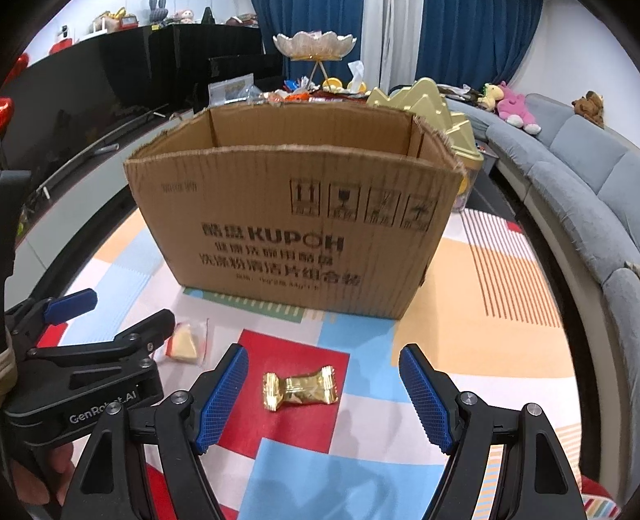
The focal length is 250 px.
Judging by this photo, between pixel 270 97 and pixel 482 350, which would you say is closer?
pixel 482 350

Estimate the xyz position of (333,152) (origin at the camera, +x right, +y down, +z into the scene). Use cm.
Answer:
(0.6, -5.4, 11.8)

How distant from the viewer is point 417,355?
0.10 metres

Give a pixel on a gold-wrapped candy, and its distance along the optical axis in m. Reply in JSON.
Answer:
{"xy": [300, 390], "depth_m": 0.168}

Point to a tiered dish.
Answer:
(316,44)

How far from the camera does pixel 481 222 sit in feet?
1.13

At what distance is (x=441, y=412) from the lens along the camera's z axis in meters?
0.07

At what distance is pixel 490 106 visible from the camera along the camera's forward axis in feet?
5.14

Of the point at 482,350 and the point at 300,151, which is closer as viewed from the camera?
the point at 300,151

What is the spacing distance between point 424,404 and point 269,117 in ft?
0.93

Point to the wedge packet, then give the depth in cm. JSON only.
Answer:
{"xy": [184, 344], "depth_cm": 18.9}

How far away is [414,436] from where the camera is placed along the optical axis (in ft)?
0.48

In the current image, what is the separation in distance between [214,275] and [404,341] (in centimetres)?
18.2

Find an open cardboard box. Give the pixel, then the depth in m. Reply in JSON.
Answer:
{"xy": [296, 225], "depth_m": 0.157}

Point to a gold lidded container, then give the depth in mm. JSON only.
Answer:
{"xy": [438, 107], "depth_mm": 284}

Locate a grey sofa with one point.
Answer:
[585,168]

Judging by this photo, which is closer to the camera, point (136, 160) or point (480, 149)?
point (136, 160)

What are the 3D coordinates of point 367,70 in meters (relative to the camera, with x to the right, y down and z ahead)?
(0.445, -1.858, 1.912)

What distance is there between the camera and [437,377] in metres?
0.08

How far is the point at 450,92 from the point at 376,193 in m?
2.13

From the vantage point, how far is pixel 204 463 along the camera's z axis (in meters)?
0.13

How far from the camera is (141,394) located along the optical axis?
75 millimetres

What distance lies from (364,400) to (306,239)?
0.423 feet
